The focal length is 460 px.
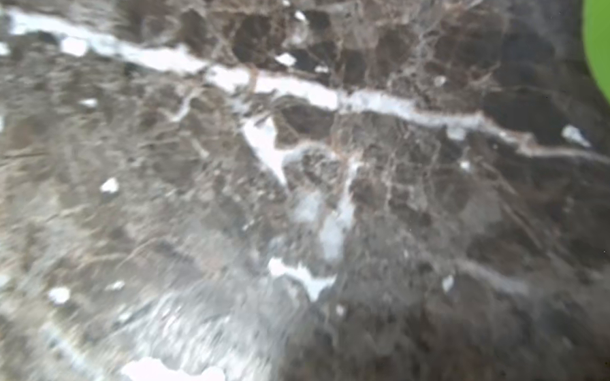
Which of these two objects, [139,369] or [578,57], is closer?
[578,57]

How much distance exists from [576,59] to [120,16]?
127 mm

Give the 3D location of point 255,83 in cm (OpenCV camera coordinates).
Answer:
(-1.3, -2.8, 12.9)

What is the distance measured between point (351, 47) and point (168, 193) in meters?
0.064

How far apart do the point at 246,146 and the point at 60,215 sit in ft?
0.200

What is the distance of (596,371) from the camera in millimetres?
106

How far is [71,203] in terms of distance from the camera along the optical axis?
14.0 cm

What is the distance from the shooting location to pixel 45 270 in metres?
0.140

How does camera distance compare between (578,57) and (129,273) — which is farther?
(129,273)

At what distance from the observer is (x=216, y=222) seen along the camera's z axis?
0.425ft

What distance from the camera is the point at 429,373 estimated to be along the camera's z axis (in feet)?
0.376

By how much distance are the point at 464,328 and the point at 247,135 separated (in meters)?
0.075

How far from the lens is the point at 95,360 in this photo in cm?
13.5

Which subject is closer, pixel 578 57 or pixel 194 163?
pixel 578 57

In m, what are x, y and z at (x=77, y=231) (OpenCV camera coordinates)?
(-0.067, 0.012, 0.139)

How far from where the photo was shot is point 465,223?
11.5cm

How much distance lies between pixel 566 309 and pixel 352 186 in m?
0.060

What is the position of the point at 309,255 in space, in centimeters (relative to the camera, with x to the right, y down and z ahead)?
(0.1, 1.7, 12.3)

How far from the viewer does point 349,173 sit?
122mm

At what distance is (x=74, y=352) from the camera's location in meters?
0.137

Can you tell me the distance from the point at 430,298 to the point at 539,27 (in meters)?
0.070
